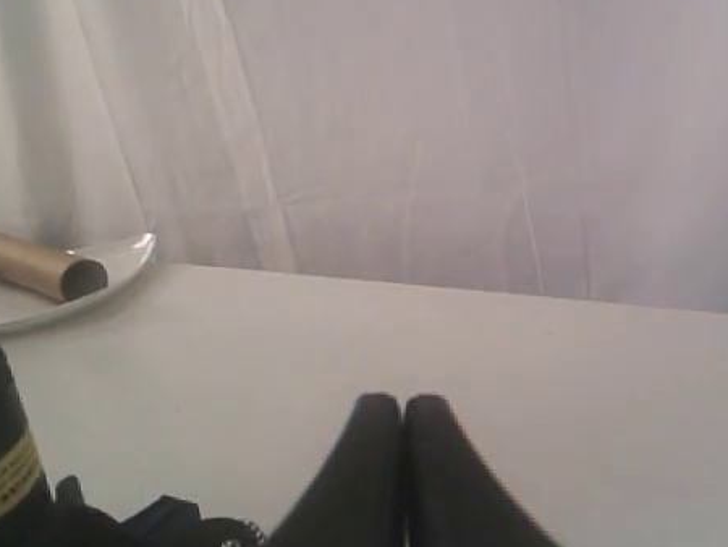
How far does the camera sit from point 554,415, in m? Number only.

0.512

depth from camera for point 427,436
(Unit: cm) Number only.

10.2

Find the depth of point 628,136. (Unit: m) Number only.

0.560

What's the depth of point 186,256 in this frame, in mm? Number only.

871

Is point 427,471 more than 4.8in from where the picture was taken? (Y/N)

N

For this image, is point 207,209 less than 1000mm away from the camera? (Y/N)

Y

